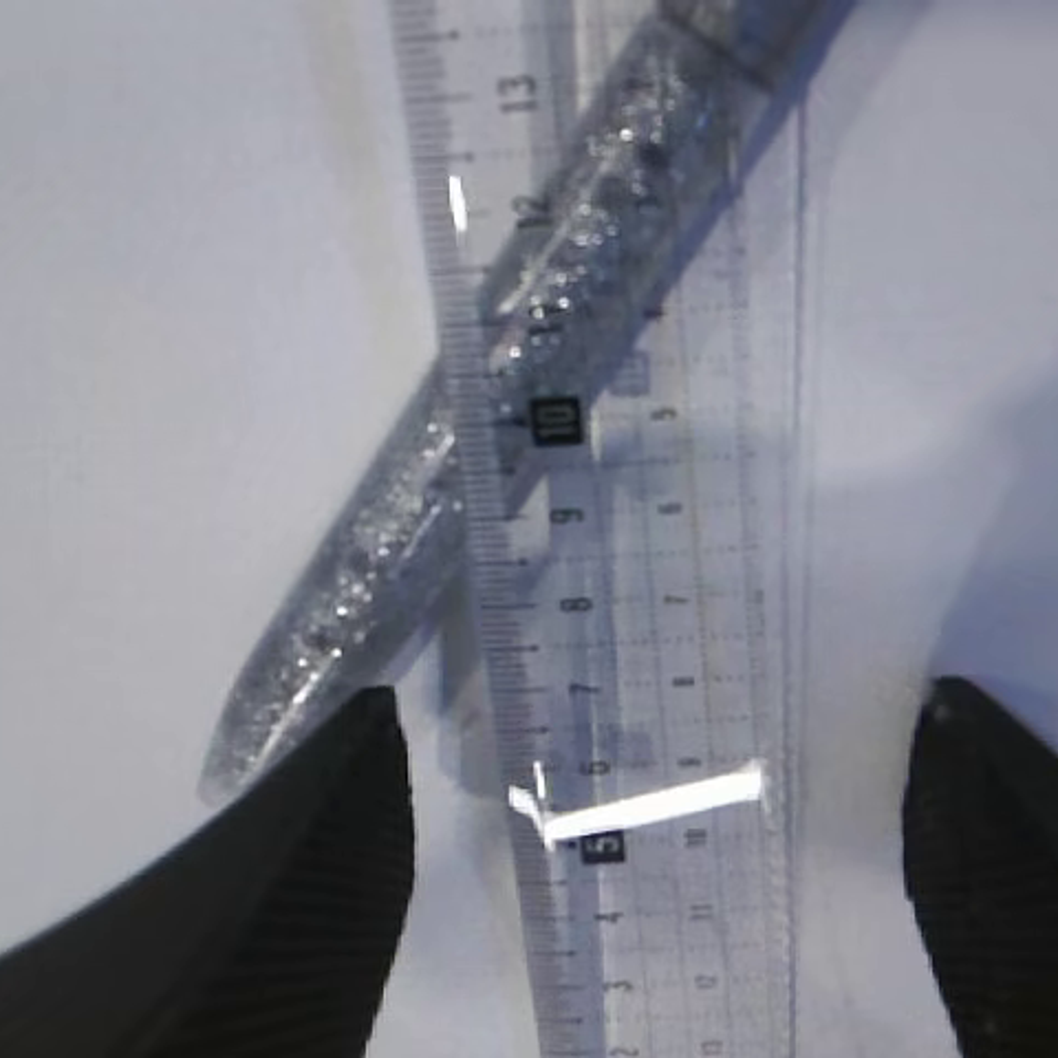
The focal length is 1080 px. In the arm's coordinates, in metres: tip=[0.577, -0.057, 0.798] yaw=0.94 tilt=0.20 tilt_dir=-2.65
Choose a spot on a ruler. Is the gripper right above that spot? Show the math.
Ruler: pixel (704, 730)
Where the gripper would land: (655, 709)
Gap right in the image ≈ 0.005 m
Gap up in the image ≈ -0.003 m
Image right, in the arm's axes = (cos(yaw), sin(yaw)) = (cos(0.94), sin(0.94)) = (0.590, 0.808)
Image up, in the arm's axes = (-sin(yaw), cos(yaw)) = (-0.808, 0.590)
Move = gap right × image right + gap up × image up = 0.005 × (0.590, 0.808) + (-0.003) × (-0.808, 0.590) = (0.005, 0.002) m
New position = tip + move = (0.577, -0.057) + (0.005, 0.002) = (0.582, -0.055) m
Length of the move = √(0.005² + 0.002²) = 0.005 m
Lined up (within 0.02 m)? 0.005 < 0.02, so yes
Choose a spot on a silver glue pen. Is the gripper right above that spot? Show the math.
Silver glue pen: pixel (406, 512)
Where the gripper would land: (655, 709)
Gap right in the image ≈ -0.027 m
Gap up in the image ≈ 0.024 m
Image right, in the arm's axes = (cos(yaw), sin(yaw)) = (cos(0.94), sin(0.94)) = (0.590, 0.808)
Image up, in the arm's axes = (-sin(yaw), cos(yaw)) = (-0.808, 0.590)
Move = gap right × image right + gap up × image up = -0.027 × (0.590, 0.808) + 0.024 × (-0.808, 0.590) = (-0.035, -0.008) m
New position = tip + move = (0.577, -0.057) + (-0.035, -0.008) = (0.542, -0.065) m
Length of the move = √((-0.035)² + (-0.008)²) = 0.036 m
Lined up (within 0.02 m)? 0.036 ≥ 0.02, so no
